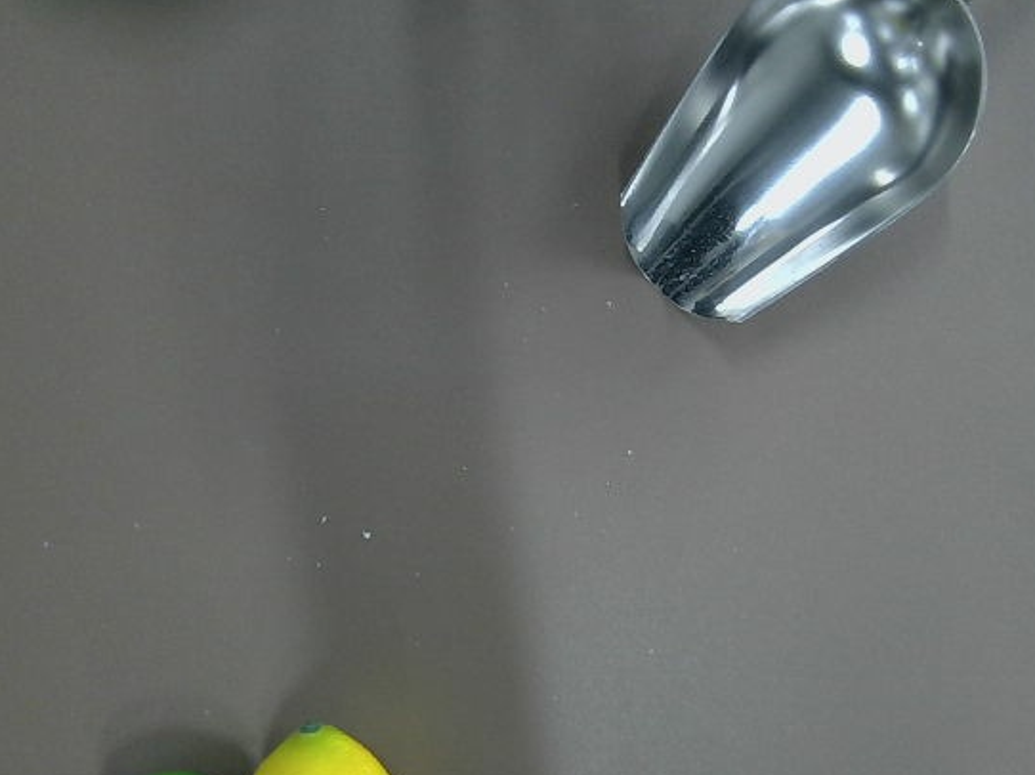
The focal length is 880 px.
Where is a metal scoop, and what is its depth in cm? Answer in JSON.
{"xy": [816, 144], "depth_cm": 34.0}
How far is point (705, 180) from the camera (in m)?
0.34
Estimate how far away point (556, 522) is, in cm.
37.7
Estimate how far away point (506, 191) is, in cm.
36.7
